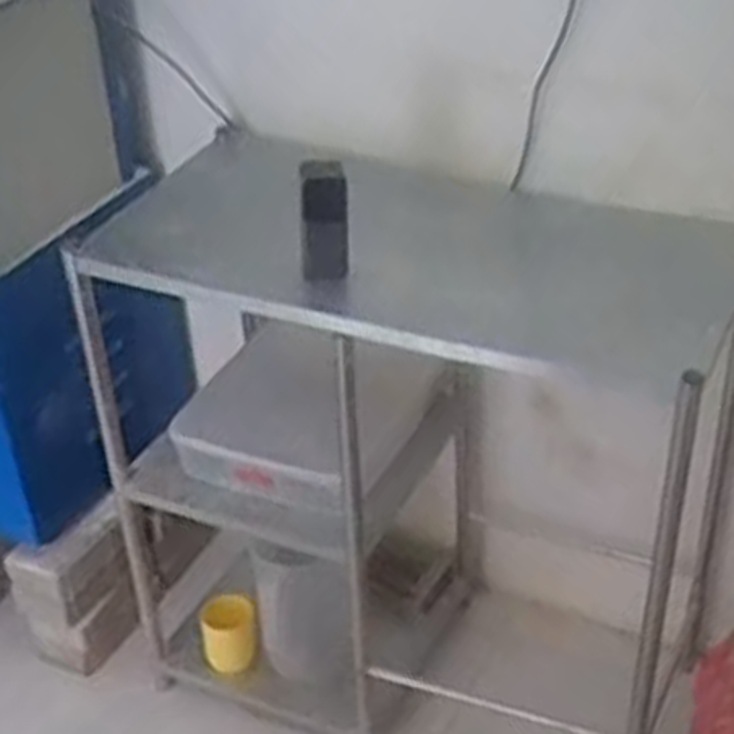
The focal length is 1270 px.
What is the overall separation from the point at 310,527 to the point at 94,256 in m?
0.44

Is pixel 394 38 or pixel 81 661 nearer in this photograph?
pixel 394 38

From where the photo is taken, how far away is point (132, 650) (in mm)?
1960

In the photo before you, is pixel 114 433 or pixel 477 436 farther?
pixel 477 436

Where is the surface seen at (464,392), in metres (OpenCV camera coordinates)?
(0.141, 0.038, 1.830)

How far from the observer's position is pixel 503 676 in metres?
2.01

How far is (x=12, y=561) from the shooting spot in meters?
1.91

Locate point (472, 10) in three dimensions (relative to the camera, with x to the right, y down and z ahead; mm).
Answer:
(125, -419, 1525)

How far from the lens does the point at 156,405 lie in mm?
1979

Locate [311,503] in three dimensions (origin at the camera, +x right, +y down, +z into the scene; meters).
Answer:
(-0.071, 0.178, 1.651)

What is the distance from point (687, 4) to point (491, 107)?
0.970ft

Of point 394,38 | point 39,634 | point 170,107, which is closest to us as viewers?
point 394,38

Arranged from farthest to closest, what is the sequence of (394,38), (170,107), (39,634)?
(39,634), (170,107), (394,38)

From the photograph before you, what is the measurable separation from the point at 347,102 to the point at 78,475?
25.37 inches

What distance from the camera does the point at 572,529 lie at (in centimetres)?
193.5

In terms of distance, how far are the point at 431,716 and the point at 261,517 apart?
38.8cm

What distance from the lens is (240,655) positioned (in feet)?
6.22

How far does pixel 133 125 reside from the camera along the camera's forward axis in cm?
180.1

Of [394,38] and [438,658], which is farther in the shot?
[438,658]

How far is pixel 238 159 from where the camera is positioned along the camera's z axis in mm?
1688

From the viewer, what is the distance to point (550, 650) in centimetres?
206.1

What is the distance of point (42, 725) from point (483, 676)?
685mm

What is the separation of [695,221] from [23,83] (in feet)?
2.96
